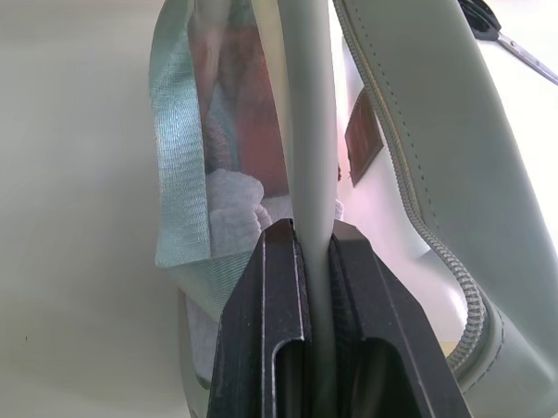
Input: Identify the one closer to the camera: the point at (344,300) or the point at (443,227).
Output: The point at (344,300)
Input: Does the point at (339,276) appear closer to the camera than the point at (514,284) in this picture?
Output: Yes
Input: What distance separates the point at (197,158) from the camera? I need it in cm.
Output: 12.9 centimeters
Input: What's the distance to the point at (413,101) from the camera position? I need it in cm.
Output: 10.4 centimeters
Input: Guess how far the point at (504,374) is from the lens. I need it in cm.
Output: 8.4 centimeters
